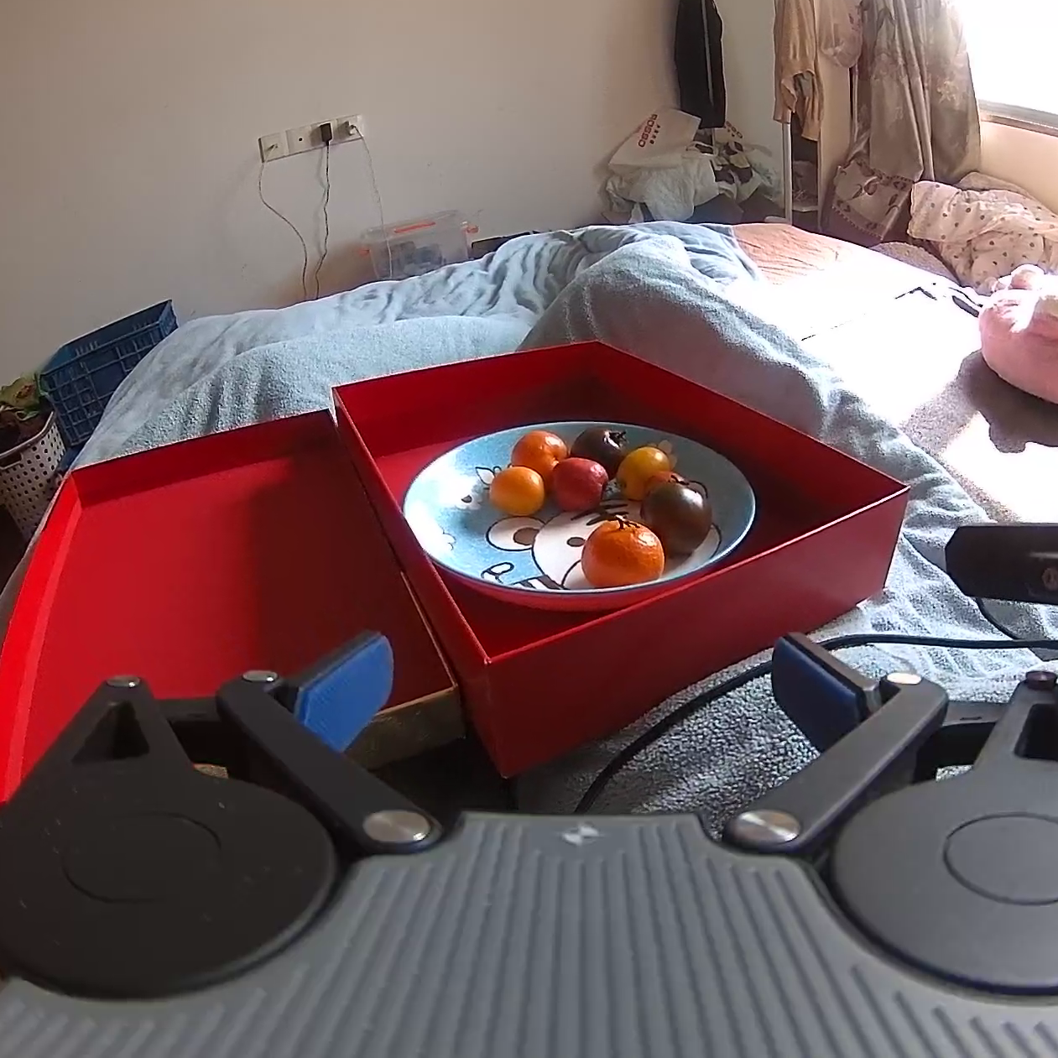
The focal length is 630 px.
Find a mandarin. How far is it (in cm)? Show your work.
Pixel: (622, 553)
Endpoints: (581, 556), (663, 550)
Size in the image = sqrt((663 - 581)^2 + (556 - 550)^2) = 82 px
Physical size: about 4.1 cm
Depth = focal length * physical size / size in the image = 630 * 4.1 / 82 = 31.5 cm
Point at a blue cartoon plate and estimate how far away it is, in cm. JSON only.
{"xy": [450, 505], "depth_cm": 39.5}
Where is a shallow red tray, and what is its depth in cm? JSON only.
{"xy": [190, 555], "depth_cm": 35.9}
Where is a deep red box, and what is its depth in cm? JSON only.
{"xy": [669, 648], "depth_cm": 24.5}
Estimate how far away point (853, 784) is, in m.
0.066
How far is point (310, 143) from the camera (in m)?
1.664
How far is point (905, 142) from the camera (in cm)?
173.1
